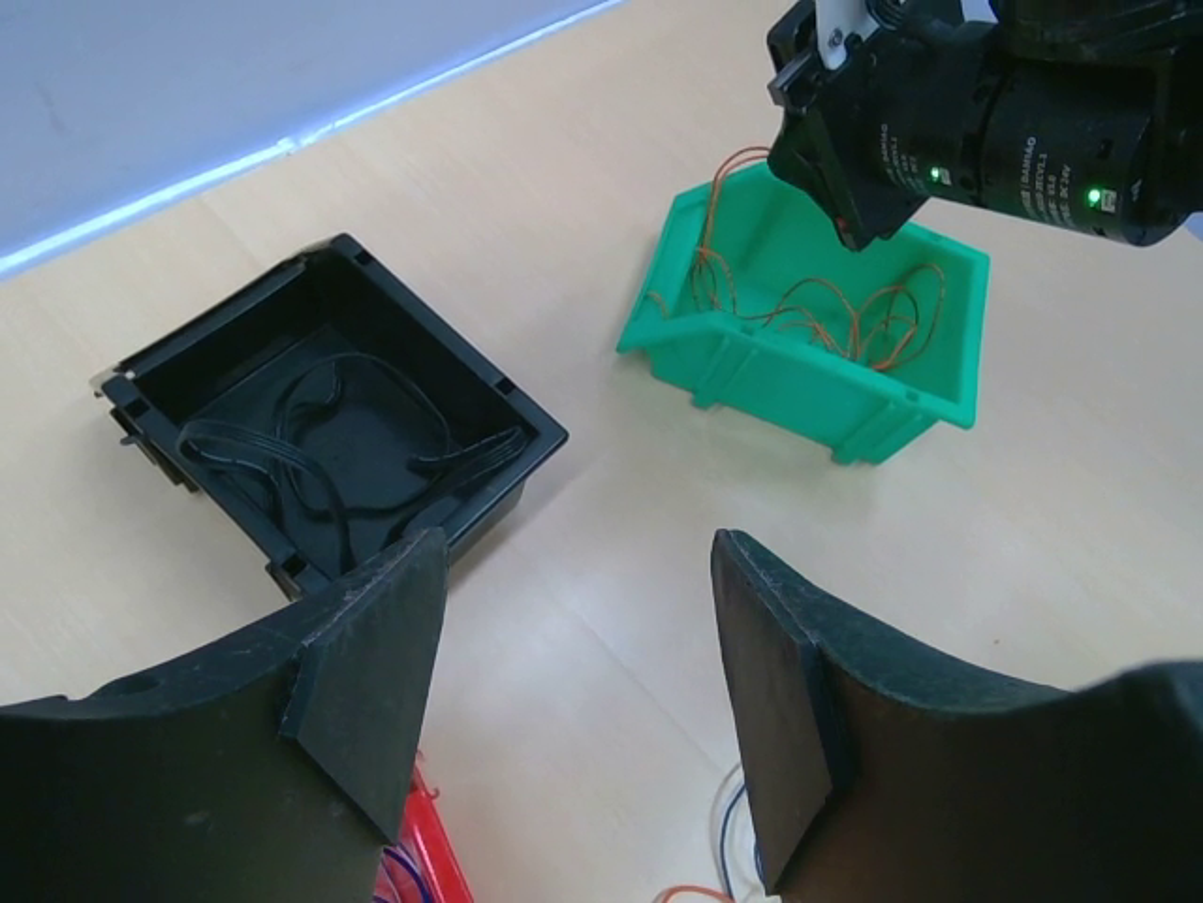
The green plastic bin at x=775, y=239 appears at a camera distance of 43.7 cm.
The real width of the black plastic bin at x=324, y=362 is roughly 11.7 cm.
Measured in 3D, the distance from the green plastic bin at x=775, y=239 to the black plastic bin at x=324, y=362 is 26.6 cm.
